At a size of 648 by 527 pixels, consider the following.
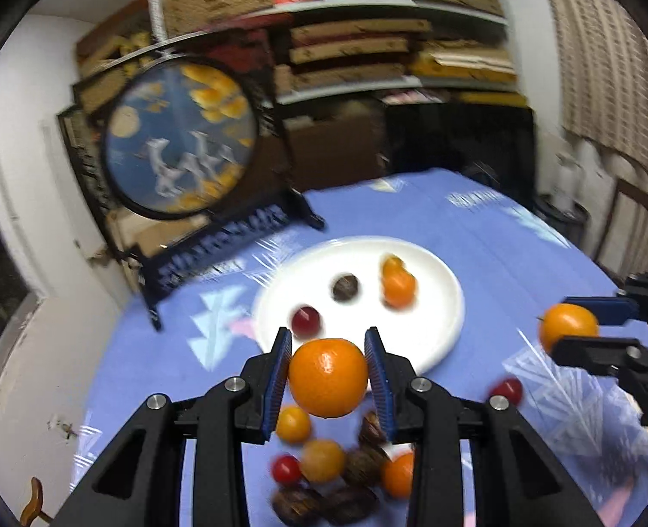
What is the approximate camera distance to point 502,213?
0.441m

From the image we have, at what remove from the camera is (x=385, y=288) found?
12.30 inches

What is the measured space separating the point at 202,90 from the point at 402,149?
0.964 metres

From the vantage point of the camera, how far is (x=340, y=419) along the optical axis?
225mm

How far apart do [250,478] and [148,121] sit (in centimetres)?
51.4

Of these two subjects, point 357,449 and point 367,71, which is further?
point 367,71

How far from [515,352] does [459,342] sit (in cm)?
7.2

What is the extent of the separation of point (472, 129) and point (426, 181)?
0.759m

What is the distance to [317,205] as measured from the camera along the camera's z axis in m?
0.640

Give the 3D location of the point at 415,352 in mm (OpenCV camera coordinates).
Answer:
(99, 96, 263)

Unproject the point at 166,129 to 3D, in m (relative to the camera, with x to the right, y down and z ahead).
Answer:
(-0.268, -0.229, 0.348)

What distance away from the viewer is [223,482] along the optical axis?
1.61 inches

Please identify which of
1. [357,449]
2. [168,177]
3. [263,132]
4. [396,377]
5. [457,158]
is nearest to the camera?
[396,377]

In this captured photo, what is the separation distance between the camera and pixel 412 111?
100.3 cm

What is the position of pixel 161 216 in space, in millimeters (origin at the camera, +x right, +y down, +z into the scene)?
(-288, -84, 398)

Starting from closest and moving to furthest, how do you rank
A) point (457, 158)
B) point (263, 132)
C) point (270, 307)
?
point (270, 307) < point (263, 132) < point (457, 158)

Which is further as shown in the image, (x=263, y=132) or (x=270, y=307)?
(x=263, y=132)

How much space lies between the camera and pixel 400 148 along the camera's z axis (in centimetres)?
109.5

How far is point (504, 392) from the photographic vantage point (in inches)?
6.82

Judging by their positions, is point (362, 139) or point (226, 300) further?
point (362, 139)

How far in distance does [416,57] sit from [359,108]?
0.439 meters

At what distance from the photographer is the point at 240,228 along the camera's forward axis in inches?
20.07

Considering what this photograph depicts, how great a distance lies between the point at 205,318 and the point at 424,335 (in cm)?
31.9
